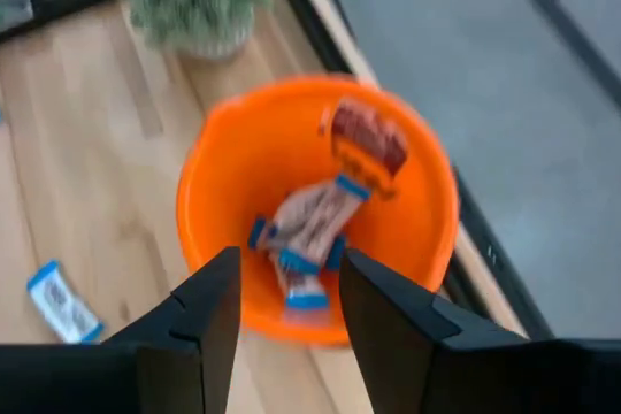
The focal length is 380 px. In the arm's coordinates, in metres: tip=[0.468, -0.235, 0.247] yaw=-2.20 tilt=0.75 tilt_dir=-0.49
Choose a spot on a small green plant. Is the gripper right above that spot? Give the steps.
Small green plant: pixel (177, 22)
Where the gripper would land: (307, 313)
Error right in the picture ≈ -0.107 m
Error up in the picture ≈ 0.254 m
Picture right, in the arm's axes = (cos(yaw), sin(yaw)) = (cos(-2.20), sin(-2.20)) = (-0.589, -0.808)
Picture up, in the arm's axes = (-sin(yaw), cos(yaw)) = (0.808, -0.589)
Move = error right × picture right + error up × picture up = -0.107 × (-0.589, -0.808) + 0.254 × (0.808, -0.589) = (0.268, -0.063) m
New position = tip + move = (0.468, -0.235) + (0.268, -0.063) = (0.736, -0.298) m
Distance to move = √(0.268² + (-0.063)²) = 0.275 m
Lined up (within 0.02 m)? 0.275 ≥ 0.02, so no
